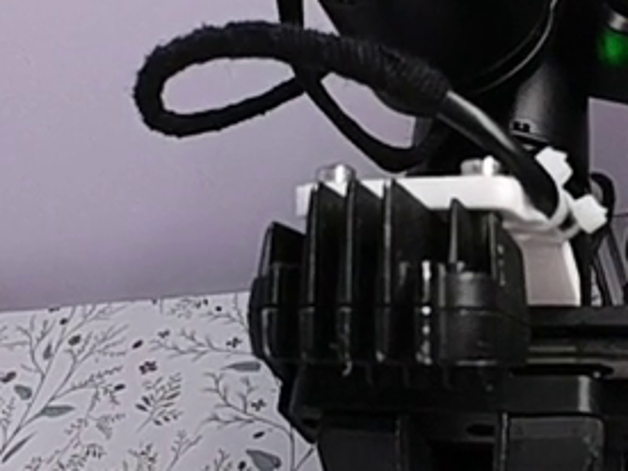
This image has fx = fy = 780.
**Question:** How far is the surface at x=60, y=213 from me, looking through this camera? Report lengths in inches. Reply in plain English.
**Answer:** It's 30.9 inches away.

**Question:** I want to know how far the surface at x=126, y=405 is from the surface at x=60, y=213. Report lengths in inches. Reply in plain English.
**Answer:** About 10.0 inches.

**Question:** Give the depth of the surface at x=126, y=405 relative to the camera. Report lengths in inches. Reply in plain English.
**Answer:** It's 24.6 inches away.

**Question:** Out of the surface at x=371, y=446 and the surface at x=39, y=396, which one is the farther away? Reply in plain English.
**Answer:** Farther: the surface at x=39, y=396

